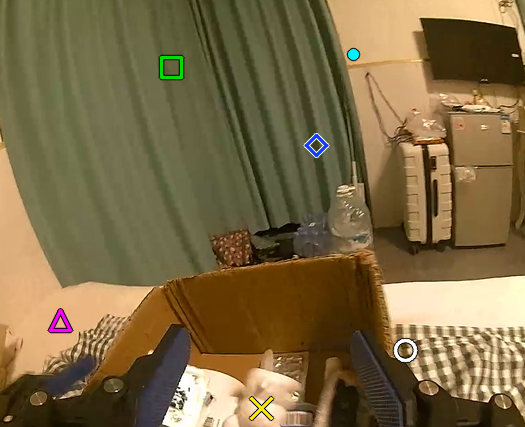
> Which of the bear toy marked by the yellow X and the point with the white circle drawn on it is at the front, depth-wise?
bear toy marked by the yellow X
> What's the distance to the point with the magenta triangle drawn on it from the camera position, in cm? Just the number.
58.8
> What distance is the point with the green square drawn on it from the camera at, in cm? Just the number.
151.1
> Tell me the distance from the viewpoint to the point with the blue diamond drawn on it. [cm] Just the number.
195.2
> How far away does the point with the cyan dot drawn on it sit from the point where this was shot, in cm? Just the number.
160.3
